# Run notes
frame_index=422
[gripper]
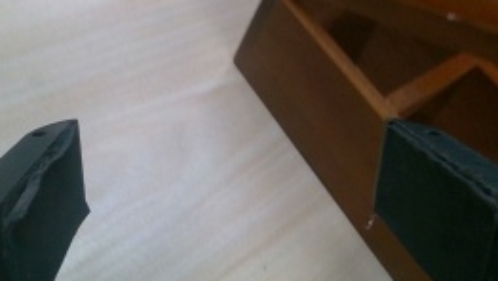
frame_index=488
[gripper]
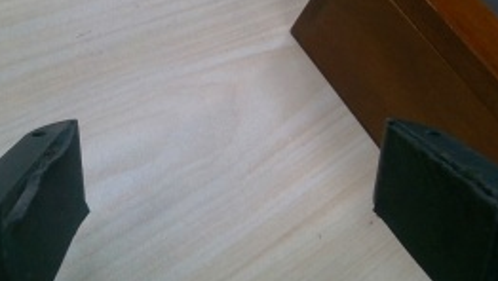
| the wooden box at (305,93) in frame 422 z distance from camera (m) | 0.180 |
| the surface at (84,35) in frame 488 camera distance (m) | 0.165 |
